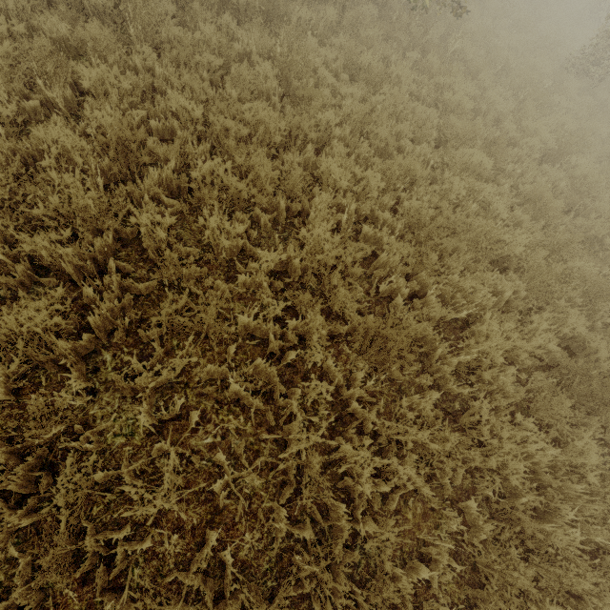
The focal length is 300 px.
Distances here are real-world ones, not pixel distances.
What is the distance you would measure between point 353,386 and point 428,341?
1.22 m

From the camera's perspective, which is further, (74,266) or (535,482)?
(535,482)

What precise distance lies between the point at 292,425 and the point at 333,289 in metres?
1.76

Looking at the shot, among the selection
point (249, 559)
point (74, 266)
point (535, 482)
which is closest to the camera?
point (249, 559)

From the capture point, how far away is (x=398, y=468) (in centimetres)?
280

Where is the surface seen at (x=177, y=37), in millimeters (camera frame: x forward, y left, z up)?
(5141, 2145, 4506)

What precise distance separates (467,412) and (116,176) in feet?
16.0

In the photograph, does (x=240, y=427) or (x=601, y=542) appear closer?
(x=240, y=427)

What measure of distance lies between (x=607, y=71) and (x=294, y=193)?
12475 mm

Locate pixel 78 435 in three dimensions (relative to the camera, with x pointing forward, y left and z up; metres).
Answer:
(2.53, 1.88, -1.08)

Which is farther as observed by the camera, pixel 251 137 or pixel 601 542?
pixel 251 137

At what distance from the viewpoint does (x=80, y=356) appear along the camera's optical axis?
2783 mm

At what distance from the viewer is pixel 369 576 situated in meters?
2.53

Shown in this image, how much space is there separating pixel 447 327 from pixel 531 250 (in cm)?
216

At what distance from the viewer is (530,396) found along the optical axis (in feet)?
13.1

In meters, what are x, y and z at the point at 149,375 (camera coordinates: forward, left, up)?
(2.55, 1.30, -0.59)

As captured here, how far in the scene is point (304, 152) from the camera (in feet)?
15.6

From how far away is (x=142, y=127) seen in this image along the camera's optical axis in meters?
4.11

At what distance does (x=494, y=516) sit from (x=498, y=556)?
0.33 meters

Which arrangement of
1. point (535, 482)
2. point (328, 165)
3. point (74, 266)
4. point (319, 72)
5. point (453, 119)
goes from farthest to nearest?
1. point (453, 119)
2. point (319, 72)
3. point (328, 165)
4. point (535, 482)
5. point (74, 266)

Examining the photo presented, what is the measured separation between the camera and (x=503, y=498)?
10.7 feet

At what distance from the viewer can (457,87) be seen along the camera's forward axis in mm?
6852

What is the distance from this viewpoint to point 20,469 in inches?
84.8
